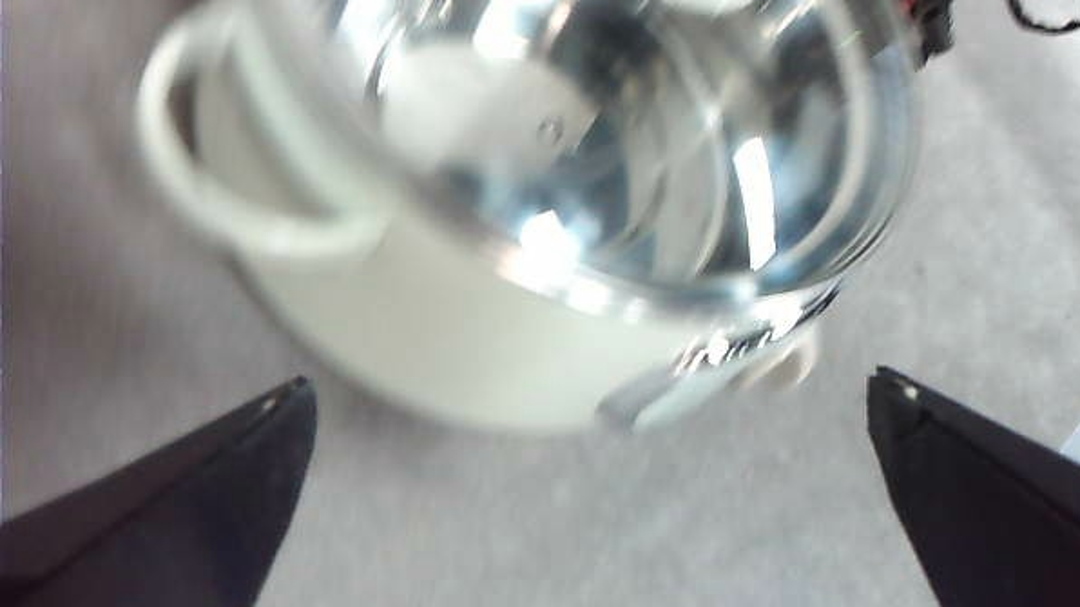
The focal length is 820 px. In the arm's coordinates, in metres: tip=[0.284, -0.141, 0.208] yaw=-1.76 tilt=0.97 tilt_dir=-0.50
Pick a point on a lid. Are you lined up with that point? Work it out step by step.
Lid: pixel (609, 28)
Going straight down, the gripper lands at: (364, 582)
Gap right in the image ~ 0.072 m
Gap up in the image ~ 0.241 m
Image right, in the arm's axes = (cos(yaw), sin(yaw)) = (cos(-1.76), sin(-1.76)) = (-0.188, -0.982)
Image up, in the arm's axes = (-sin(yaw), cos(yaw)) = (0.982, -0.188)
Move = gap right * image right + gap up * image up = 0.072 * (-0.188, -0.982) + 0.241 * (0.982, -0.188) = (0.223, -0.116) m
Goal = tip + move = (0.284, -0.141) + (0.223, -0.116) = (0.507, -0.257) m
Distance to move = sqrt(0.223**2 + (-0.116)**2) = 0.251 m
Lined up (within 0.02 m)? 0.251 >= 0.02, so no
